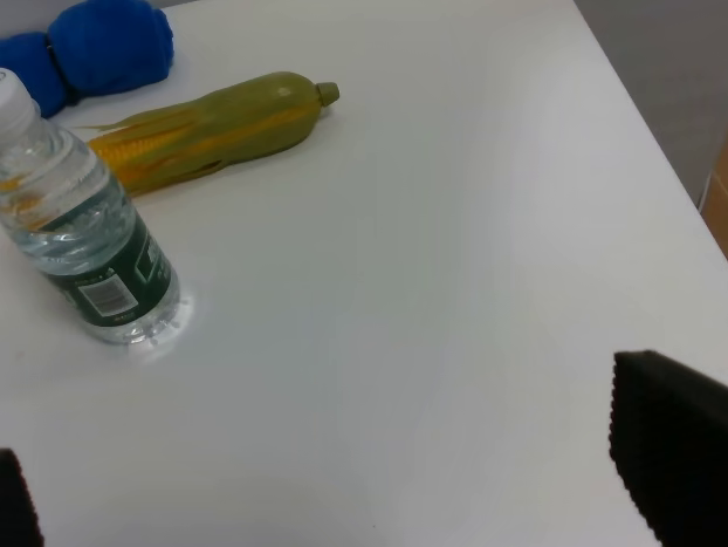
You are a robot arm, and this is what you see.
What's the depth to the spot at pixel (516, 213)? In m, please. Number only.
0.485
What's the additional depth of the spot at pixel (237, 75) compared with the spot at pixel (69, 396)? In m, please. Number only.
0.185
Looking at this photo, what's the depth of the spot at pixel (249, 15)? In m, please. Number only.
0.677
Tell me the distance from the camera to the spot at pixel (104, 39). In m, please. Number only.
0.565
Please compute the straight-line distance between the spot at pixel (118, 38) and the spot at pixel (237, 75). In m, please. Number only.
0.100
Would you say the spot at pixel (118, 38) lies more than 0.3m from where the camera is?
Yes
